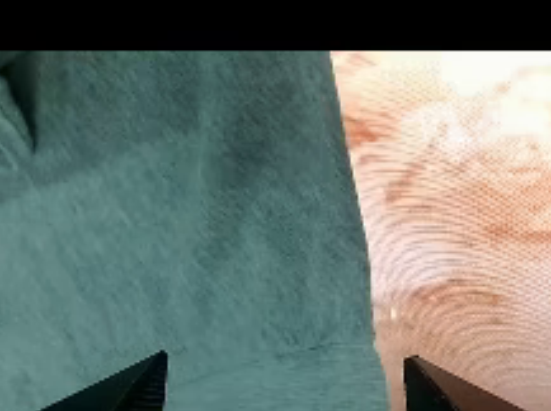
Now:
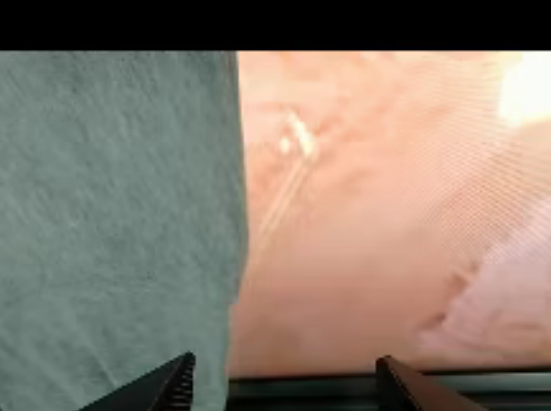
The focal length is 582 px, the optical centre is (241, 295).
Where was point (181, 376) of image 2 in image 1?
on the gripper
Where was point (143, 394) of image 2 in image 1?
on the gripper
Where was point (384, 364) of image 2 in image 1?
on the gripper
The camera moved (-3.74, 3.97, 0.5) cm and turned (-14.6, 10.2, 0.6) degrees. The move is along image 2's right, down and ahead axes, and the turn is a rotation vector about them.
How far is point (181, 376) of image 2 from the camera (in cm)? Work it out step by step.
Same point in image 1: it moves with the camera, so can't triangulate
Estimated depth ≈ 15.0 cm
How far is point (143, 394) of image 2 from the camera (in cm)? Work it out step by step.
Same point in image 1: it moves with the camera, so can't triangulate
Estimated depth ≈ 13.2 cm
